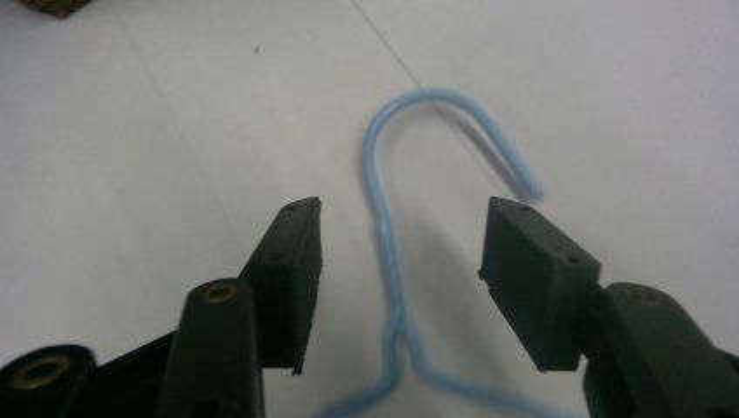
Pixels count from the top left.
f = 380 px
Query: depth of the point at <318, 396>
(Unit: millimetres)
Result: 129 mm.
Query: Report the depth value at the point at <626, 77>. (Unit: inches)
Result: 5.6 in.
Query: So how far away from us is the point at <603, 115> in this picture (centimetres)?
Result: 14.1 cm.
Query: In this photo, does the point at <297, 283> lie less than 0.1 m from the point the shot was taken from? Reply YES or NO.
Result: YES.
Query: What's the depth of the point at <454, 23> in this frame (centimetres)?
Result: 15.5 cm.
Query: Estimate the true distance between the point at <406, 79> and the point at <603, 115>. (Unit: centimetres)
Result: 7.5 cm.
